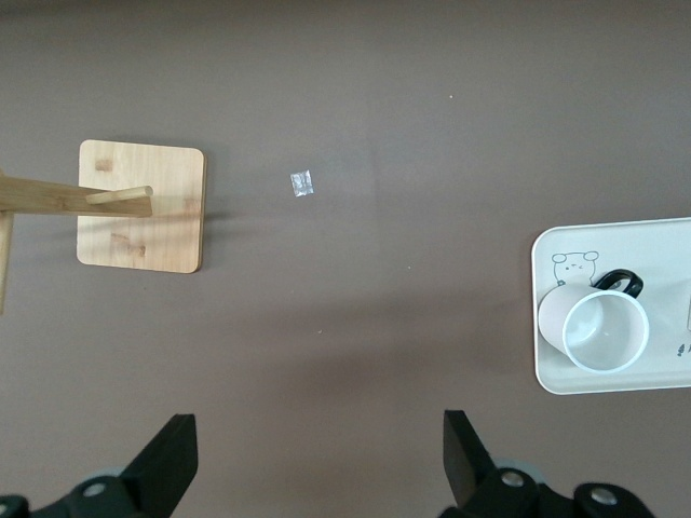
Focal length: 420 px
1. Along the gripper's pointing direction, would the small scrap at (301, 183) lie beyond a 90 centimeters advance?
no
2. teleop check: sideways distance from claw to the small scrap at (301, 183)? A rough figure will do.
My estimate is 5 centimeters left.
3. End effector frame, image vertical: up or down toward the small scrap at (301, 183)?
It has to go up to point at the small scrap at (301, 183).
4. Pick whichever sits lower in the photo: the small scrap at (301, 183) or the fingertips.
In the photo, the fingertips appear lower than the small scrap at (301, 183).
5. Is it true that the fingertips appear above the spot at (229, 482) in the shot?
Yes.
